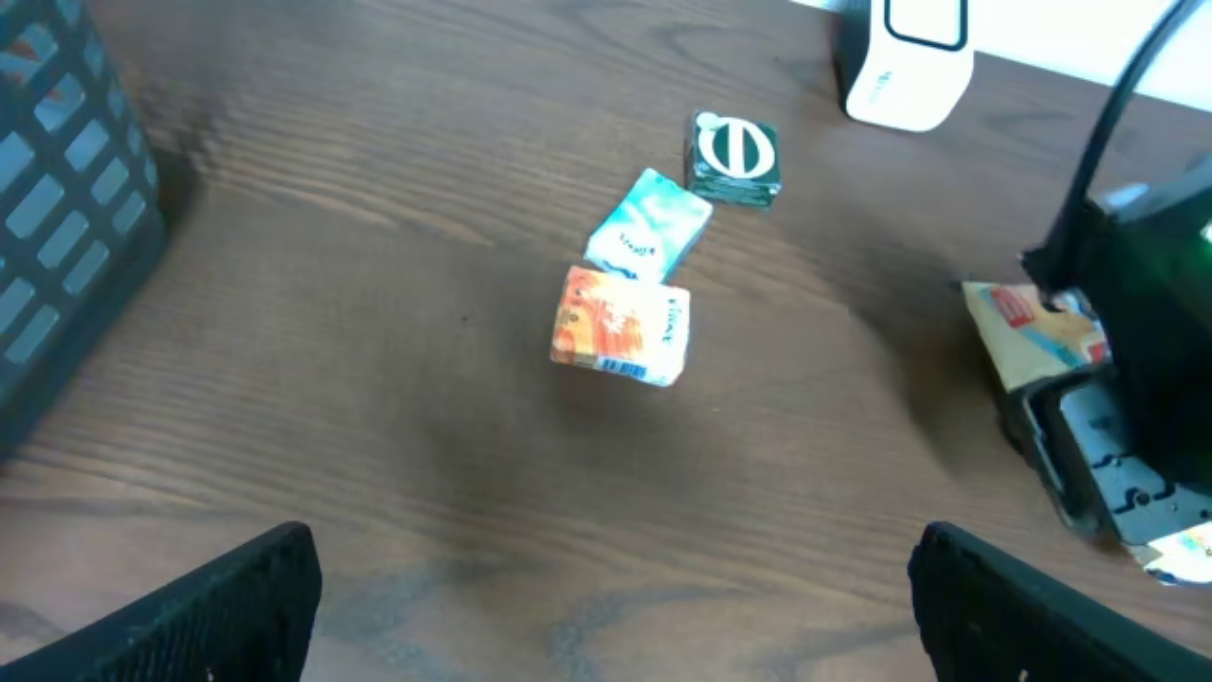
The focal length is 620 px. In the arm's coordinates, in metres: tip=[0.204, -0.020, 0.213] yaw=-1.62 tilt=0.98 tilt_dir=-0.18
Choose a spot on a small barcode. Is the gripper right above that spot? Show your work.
Small barcode: at (633, 370)
Going straight down, the gripper lands at: (510, 641)
Offset right in the image ~ 0.055 m
Offset up in the image ~ 0.138 m
Image right, in the arm's axes = (cos(yaw), sin(yaw)) = (cos(-1.62), sin(-1.62)) = (-0.049, -0.999)
Image up, in the arm's axes = (-sin(yaw), cos(yaw)) = (0.999, -0.049)
Move = offset right * image right + offset up * image up = 0.055 * (-0.049, -0.999) + 0.138 * (0.999, -0.049) = (0.135, -0.062) m
Goal = tip + move = (0.204, -0.020) + (0.135, -0.062) = (0.339, -0.082) m
Length of the move = sqrt(0.135**2 + (-0.062)**2) = 0.149 m
Lined up (within 0.02 m)? 0.149 >= 0.02, so no
